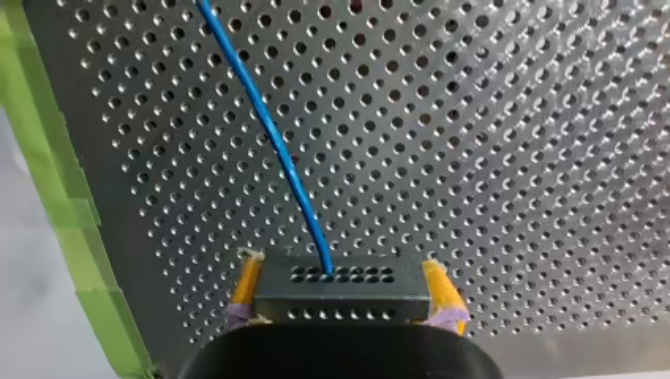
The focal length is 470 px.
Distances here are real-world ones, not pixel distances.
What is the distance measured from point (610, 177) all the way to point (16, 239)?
487 mm

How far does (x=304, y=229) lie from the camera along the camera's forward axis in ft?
1.292

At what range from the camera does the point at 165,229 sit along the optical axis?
0.397m

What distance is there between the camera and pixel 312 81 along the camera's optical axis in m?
0.333

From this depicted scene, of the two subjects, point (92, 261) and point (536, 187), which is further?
point (92, 261)

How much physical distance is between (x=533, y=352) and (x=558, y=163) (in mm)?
193

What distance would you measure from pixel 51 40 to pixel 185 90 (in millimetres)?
94

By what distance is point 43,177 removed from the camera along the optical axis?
14.88 inches

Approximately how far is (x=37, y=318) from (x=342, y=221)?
0.311 metres

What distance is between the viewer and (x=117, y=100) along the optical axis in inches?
13.68

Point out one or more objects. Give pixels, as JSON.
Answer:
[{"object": "blue cable", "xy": [272, 135]}, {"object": "dark connector block", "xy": [340, 297]}]

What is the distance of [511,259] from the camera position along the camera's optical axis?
15.65 inches

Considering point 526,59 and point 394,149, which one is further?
point 394,149

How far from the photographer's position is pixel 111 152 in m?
0.365

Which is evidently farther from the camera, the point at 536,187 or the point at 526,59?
the point at 536,187

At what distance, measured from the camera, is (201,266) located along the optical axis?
1.355 ft

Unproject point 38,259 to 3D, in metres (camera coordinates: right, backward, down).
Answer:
(-0.261, -0.419, 0.050)

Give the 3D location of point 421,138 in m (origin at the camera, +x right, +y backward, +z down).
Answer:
(0.062, -0.350, -0.048)
